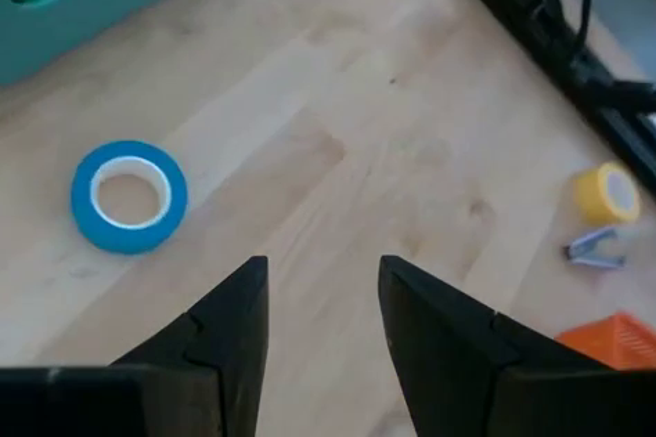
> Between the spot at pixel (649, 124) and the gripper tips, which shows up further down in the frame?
the gripper tips
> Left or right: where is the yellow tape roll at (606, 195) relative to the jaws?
right
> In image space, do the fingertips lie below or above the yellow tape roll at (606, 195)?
below
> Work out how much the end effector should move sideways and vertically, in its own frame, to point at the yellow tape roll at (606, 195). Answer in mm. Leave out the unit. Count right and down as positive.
308, 95
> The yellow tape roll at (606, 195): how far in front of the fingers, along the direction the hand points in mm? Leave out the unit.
312
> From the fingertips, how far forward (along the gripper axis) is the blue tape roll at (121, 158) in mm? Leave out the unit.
145
